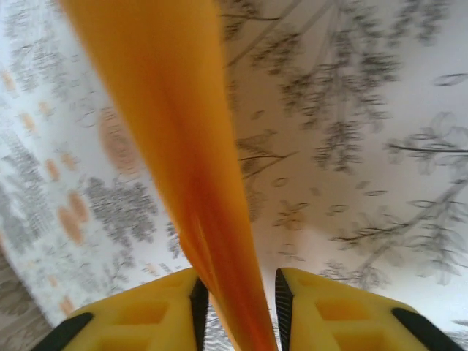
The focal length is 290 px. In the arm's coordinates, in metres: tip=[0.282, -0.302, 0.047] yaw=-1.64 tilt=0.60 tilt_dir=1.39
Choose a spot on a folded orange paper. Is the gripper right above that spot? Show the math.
Folded orange paper: pixel (189, 146)
Going straight down, the gripper lands at: (286, 232)
Error right in the picture ≈ -0.038 m
Error up in the picture ≈ 0.035 m
Picture right, in the arm's axes = (cos(yaw), sin(yaw)) = (cos(-1.64), sin(-1.64)) = (-0.069, -0.998)
Picture up, in the arm's axes = (-sin(yaw), cos(yaw)) = (0.998, -0.069)
Move = error right × picture right + error up × picture up = -0.038 × (-0.069, -0.998) + 0.035 × (0.998, -0.069) = (0.038, 0.036) m
New position = tip + move = (0.282, -0.302) + (0.038, 0.036) = (0.320, -0.266) m
Length of the move = √(0.038² + 0.036²) = 0.052 m
Lined up (within 0.02 m)? 0.052 ≥ 0.02, so no
